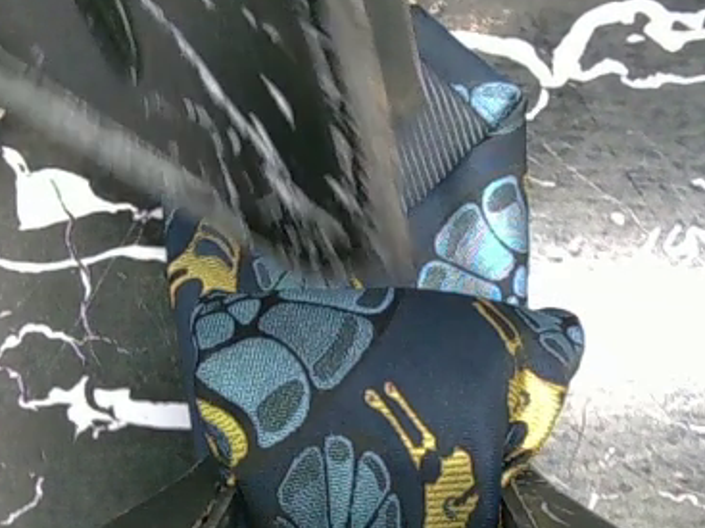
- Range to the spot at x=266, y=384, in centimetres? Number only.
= 11.2
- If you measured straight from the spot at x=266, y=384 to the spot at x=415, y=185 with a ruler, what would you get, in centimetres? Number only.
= 6.0
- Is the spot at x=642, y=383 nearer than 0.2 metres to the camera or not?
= Yes.
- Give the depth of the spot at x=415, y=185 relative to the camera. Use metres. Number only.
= 0.154
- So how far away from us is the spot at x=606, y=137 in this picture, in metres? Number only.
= 0.166
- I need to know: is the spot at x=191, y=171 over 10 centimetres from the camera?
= No.
